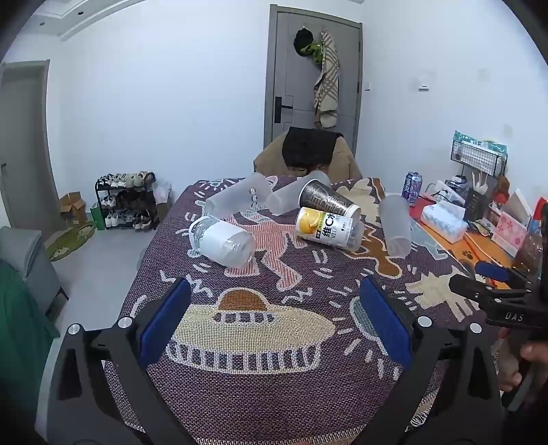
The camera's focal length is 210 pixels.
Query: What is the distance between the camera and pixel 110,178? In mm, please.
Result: 1506 mm
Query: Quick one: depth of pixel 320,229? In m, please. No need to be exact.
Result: 0.39 m
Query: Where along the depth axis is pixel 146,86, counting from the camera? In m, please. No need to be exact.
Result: 1.34 m
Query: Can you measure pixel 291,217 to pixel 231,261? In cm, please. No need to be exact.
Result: 23 cm
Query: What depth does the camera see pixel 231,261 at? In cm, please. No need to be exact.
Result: 33 cm
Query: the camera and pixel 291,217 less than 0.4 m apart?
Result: no
